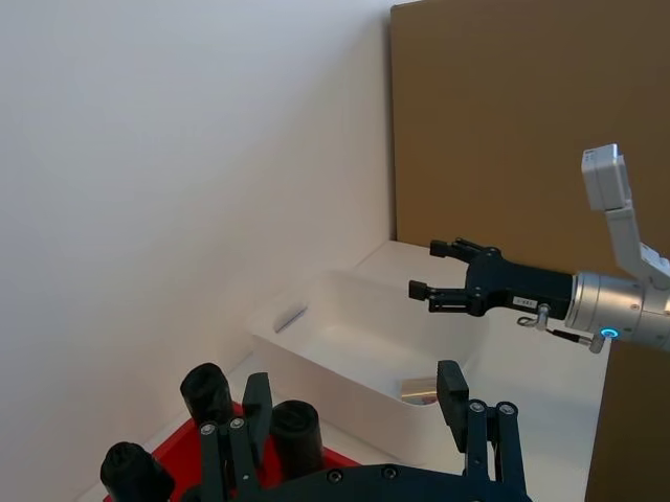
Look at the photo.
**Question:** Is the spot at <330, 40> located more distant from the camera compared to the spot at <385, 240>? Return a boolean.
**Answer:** false

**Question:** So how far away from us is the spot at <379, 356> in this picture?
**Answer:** 25.7 inches

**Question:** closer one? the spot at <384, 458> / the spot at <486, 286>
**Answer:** the spot at <486, 286>

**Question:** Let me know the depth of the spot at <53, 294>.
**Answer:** 16.7 inches

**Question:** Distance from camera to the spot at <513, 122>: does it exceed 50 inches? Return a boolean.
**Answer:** false

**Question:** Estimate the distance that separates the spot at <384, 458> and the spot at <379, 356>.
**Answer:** 6.9 inches

